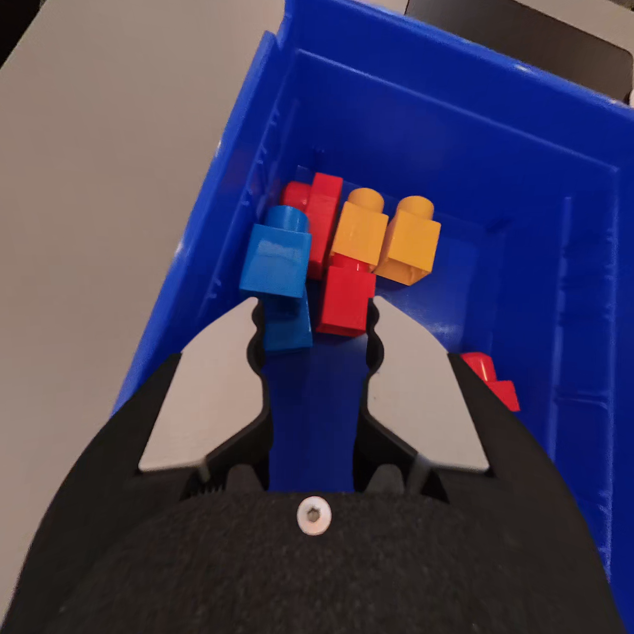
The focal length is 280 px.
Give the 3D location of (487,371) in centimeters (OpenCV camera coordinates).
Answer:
(11.1, 3.6, 18.1)

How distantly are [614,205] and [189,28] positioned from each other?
0.336 metres

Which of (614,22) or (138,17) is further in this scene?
(614,22)

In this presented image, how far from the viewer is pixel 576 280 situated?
171mm

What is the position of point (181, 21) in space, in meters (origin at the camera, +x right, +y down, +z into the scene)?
(-0.112, -0.244, 0.237)

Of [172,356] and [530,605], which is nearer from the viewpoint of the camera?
[530,605]

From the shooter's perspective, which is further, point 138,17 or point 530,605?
point 138,17

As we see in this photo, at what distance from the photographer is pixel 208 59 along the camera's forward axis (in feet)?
0.765

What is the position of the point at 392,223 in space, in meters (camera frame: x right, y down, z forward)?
(0.054, -0.066, 0.200)

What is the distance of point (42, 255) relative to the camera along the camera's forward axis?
0.186 meters

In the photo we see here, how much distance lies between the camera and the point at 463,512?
0.171ft

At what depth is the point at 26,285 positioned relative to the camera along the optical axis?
18.1 cm

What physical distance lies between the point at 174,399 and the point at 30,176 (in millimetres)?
231

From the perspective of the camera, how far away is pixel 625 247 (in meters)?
0.152

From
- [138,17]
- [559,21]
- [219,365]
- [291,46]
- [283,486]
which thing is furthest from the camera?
[559,21]

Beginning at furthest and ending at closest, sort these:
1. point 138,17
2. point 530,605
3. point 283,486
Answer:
point 138,17 → point 283,486 → point 530,605

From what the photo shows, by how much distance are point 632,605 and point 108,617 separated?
0.192 metres

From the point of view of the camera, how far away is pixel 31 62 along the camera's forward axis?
21.1 centimetres

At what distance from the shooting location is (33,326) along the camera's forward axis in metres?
0.178

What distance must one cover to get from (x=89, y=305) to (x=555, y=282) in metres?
0.305

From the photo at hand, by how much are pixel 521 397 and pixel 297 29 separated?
24.6cm

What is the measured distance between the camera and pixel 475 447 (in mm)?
63

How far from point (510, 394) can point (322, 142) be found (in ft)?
0.684
